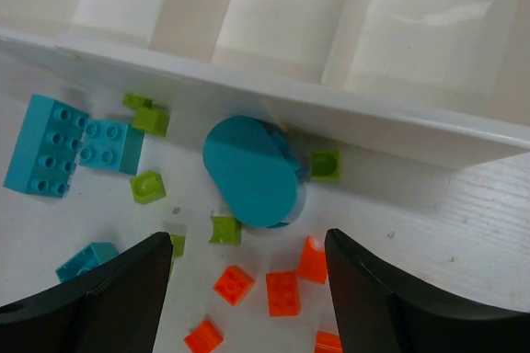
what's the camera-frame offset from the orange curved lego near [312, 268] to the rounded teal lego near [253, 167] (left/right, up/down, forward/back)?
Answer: Left by 0.031 meters, up by 0.053 meters, back by 0.003 meters.
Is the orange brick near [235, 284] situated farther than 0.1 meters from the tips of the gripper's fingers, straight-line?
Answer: No.
